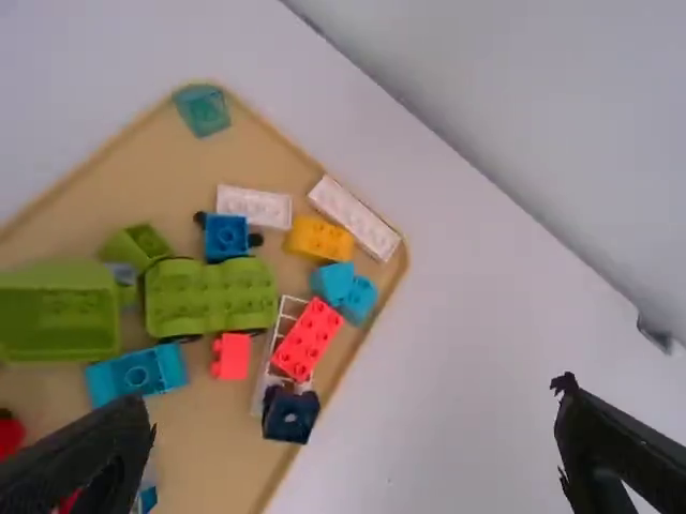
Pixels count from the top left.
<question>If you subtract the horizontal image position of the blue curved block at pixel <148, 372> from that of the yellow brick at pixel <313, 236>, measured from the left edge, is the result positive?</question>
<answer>Yes</answer>
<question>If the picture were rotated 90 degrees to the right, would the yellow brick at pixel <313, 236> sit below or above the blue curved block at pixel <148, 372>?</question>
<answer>Below</answer>
